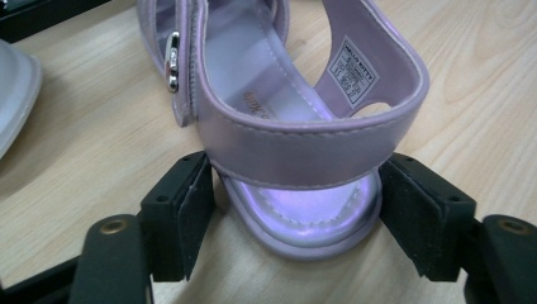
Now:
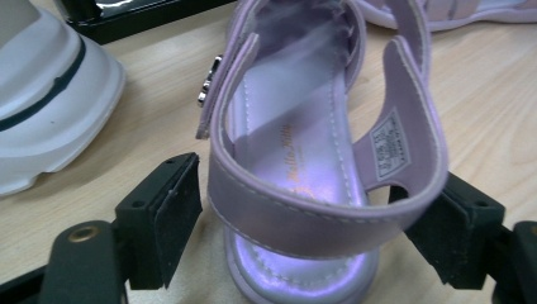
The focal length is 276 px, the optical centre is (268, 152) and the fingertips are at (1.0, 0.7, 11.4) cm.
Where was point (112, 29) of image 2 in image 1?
[23, 23]
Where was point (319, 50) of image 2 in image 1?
[244, 11]
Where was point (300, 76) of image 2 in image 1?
[236, 43]
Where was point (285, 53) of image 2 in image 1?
[211, 24]
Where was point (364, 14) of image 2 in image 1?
out of view
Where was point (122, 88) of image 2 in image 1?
[38, 84]
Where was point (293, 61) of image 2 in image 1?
[221, 31]
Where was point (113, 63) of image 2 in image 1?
[22, 58]
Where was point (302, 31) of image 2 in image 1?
out of view
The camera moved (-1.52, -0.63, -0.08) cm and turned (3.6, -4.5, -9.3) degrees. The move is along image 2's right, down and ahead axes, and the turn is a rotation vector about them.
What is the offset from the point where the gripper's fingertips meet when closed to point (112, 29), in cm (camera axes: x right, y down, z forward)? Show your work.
Same point in image 1: (23, 23)
Lens distortion: small
Corrected for the turn = (23, 23) rotated by (-3.6, 4.5, 9.3) degrees = (86, 18)
Shift in x = 86 - 112 = -26 px
Pixels from centre = 86 - 268 = -182 px
Depth = (focal length * move right - pixels from centre * move ahead) / shift = (276 * (-1.52) - (-182) * (-0.08)) / (-26) = (-419.52 - 14.56) / (-26) = -434.08 / (-26) = 16.7 cm
Right of the camera ~ -9.6 cm
Down from the camera ~ -7.5 cm
From the fingertips = (right, down, depth) - fingertips = (-9.6, -7.5, 16.7) - (1.0, 0.7, 11.4) = (-10.6, -8.2, 5.3) cm
Between the fingers? no
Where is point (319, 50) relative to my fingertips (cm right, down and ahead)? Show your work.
Same point in image 1: (244, 11)
Lens distortion: small
Corrected for the turn = (244, 11) rotated by (-3.6, 4.5, 9.3) degrees = (287, 32)
Shift in x = 287 - 319 = -32 px
Pixels from centre = 287 - 268 = 19 px
Depth = (focal length * move right - pixels from centre * move ahead) / shift = (276 * (-1.52) - 19 * (-0.08)) / (-32) = (-419.52 - (-1.52)) / (-32) = -418 / (-32) = 13.1 cm
Right of the camera = (x - centre x) * depth / focal length = (319 - 268) * 13.1 / 276 = 2.4 cm
Down from the camera = (y - centre y) * depth / focal length = (50 - 152) * 13.1 / 276 = -4.8 cm
From the fingertips = (right, down, depth) - fingertips = (2.4, -4.8, 13.1) - (1.0, 0.7, 11.4) = (1.4, -5.5, 1.7) cm
Between the fingers? no
